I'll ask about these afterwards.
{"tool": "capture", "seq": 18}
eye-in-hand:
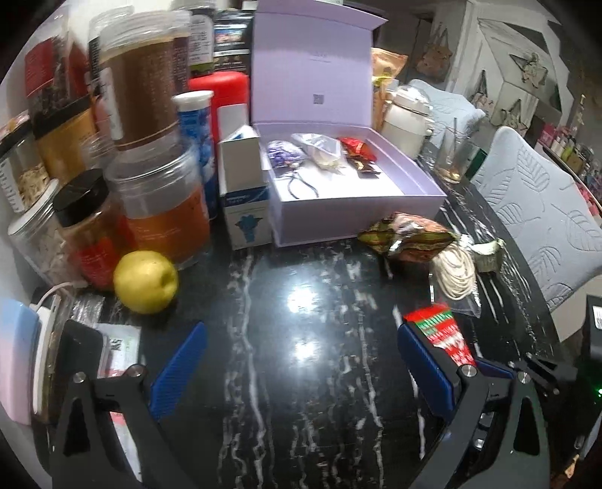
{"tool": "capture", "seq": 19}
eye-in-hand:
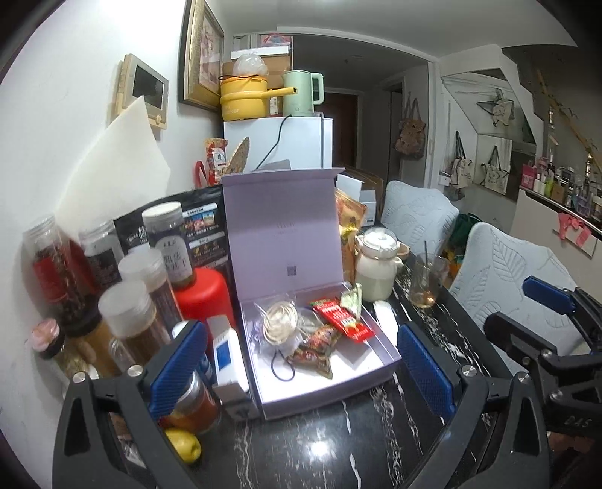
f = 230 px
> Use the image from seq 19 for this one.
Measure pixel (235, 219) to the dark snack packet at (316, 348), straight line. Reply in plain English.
About 26.7 centimetres.
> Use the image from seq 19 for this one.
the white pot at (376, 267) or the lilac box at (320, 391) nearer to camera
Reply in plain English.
The lilac box sits closer.
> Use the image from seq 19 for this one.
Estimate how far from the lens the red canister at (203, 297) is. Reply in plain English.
About 30.2 centimetres.
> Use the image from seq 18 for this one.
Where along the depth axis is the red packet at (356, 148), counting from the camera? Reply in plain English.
Close to 35.4 centimetres.
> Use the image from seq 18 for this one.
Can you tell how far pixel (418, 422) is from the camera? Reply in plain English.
About 13.6 centimetres from the camera.
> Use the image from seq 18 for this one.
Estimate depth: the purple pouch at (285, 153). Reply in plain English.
30.9 centimetres or so.
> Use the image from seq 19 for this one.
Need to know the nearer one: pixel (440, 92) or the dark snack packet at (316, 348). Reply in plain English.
That's the dark snack packet at (316, 348).
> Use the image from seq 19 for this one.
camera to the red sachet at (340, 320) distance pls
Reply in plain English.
About 39.2 centimetres.
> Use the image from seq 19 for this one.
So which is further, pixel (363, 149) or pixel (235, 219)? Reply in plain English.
Farther: pixel (363, 149)
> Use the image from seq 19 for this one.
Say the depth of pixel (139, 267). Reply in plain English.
I'd say 20.5 centimetres.
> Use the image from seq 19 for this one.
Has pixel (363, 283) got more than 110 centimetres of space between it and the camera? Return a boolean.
False
